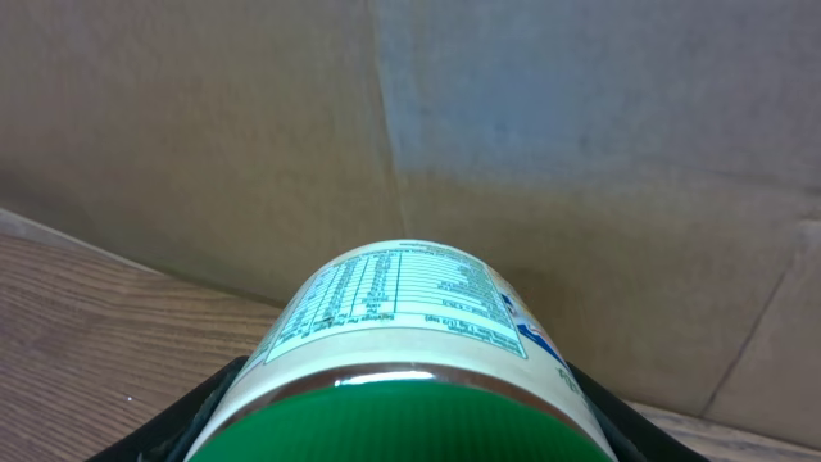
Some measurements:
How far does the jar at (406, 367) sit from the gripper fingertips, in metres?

It measures 0.039 metres.

